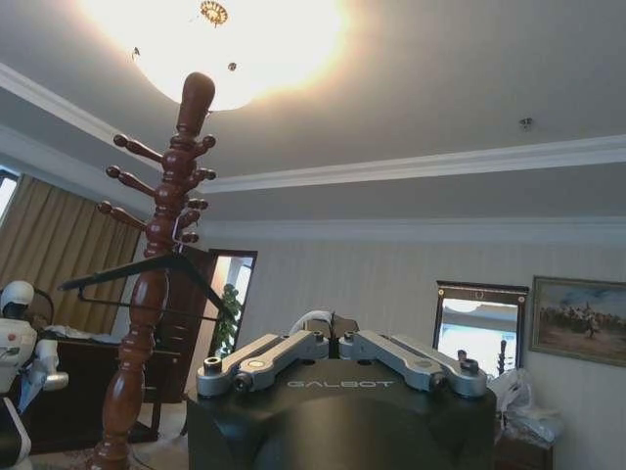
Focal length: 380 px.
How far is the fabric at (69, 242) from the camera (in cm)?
440.8
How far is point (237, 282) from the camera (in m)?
5.04
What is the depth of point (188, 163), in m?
0.97
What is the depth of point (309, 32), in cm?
189.7
